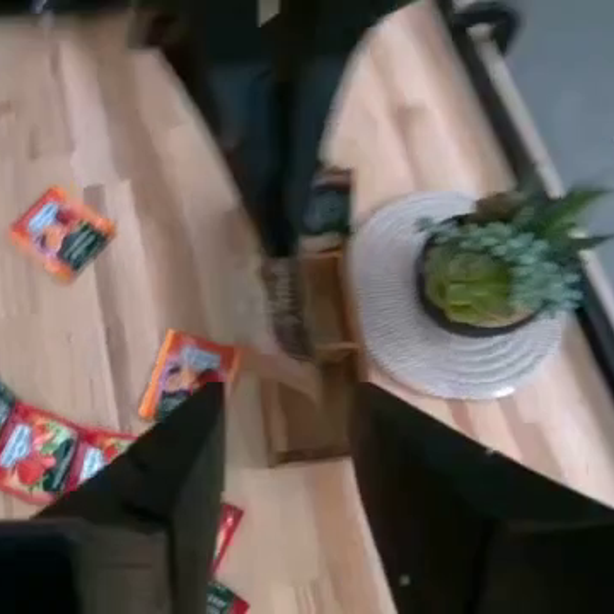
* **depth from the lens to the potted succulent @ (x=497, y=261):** 15.7 inches
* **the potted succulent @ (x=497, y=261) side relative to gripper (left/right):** right
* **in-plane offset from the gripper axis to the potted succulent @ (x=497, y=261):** right: 6.7 inches; down: 2.1 inches
